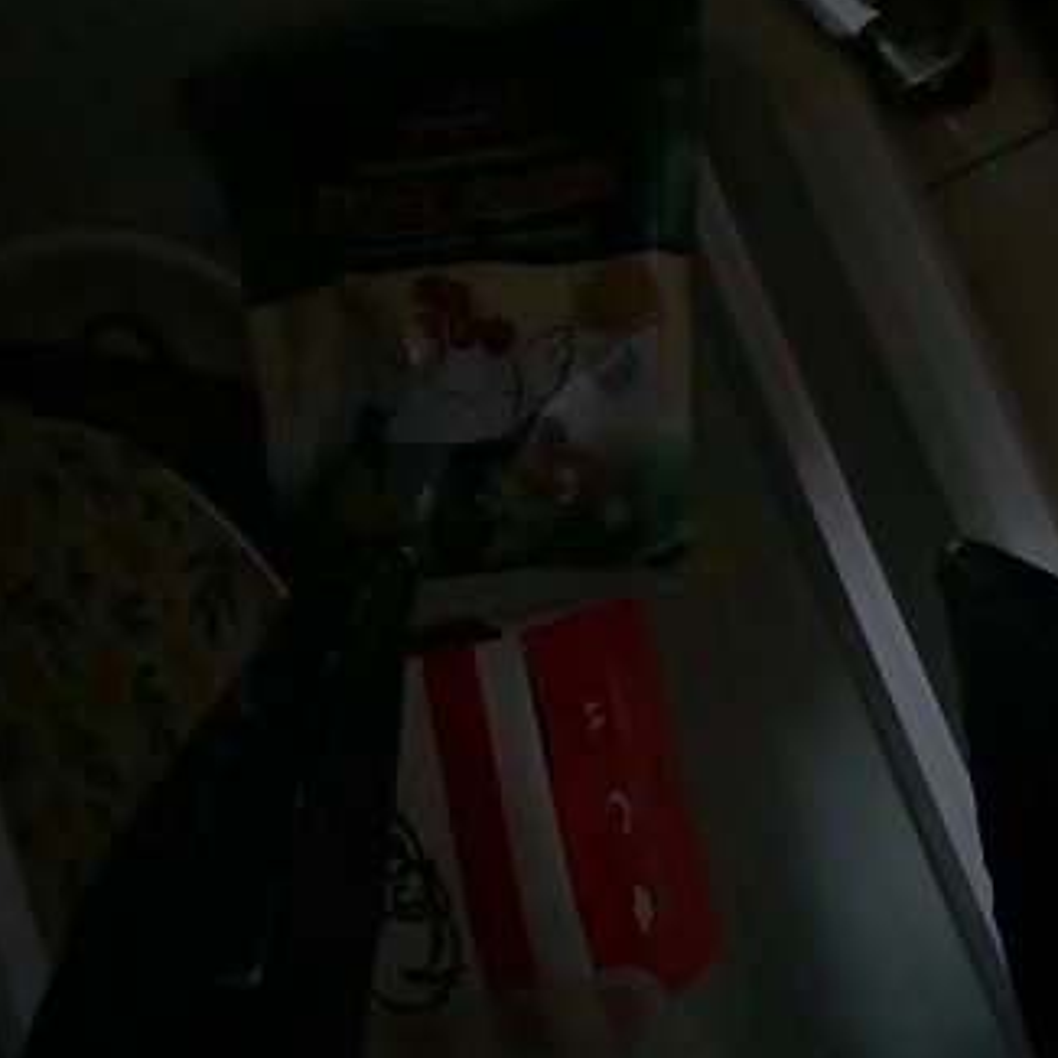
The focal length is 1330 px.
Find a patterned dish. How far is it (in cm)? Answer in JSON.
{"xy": [102, 607], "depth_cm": 31.6}
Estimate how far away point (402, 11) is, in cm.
34.5
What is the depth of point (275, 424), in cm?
34.3
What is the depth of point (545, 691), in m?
0.324
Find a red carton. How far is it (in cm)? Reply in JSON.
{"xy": [574, 799], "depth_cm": 32.1}
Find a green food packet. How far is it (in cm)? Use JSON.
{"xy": [496, 310], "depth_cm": 33.1}
